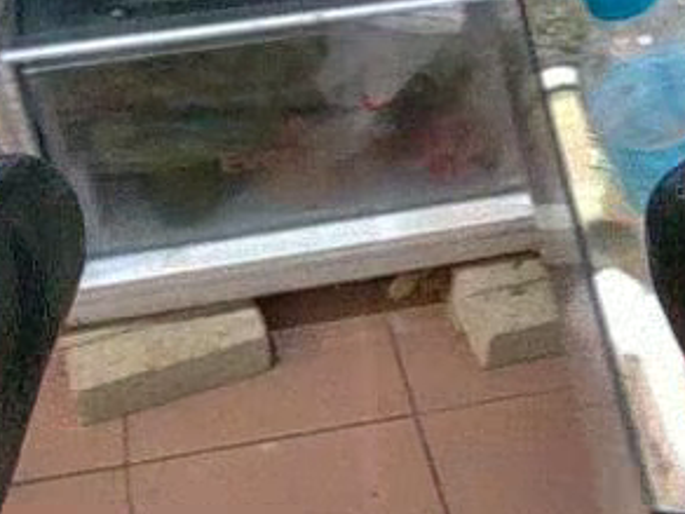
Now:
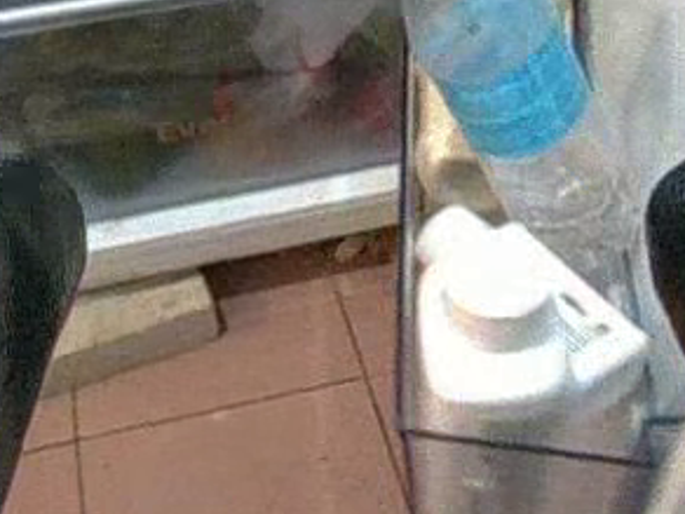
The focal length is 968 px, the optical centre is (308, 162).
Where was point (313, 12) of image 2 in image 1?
[378, 52]
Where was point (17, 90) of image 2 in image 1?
[89, 118]
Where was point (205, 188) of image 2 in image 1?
[264, 221]
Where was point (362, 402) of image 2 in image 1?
[413, 439]
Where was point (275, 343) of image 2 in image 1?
[327, 377]
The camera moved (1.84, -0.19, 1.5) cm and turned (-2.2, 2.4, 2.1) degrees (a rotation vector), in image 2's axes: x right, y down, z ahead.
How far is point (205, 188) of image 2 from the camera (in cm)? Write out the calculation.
Same point in image 1: (264, 221)
Lens distortion: small
Without the rotation = (264, 221) rotated by (2.2, -2.4, -2.1) degrees = (225, 186)
Parallax in x = 225 - 205 = 20 px
Pixels from centre = 225 - 308 = -83 px
Depth = (focal length · move right - pixels from centre · move ahead) / parallax = (968 · 1.84 - (-83) · 1.5) / 20 = (1781.12 - (-124.5)) / 20 = 1905.62 / 20 = 95.3 cm
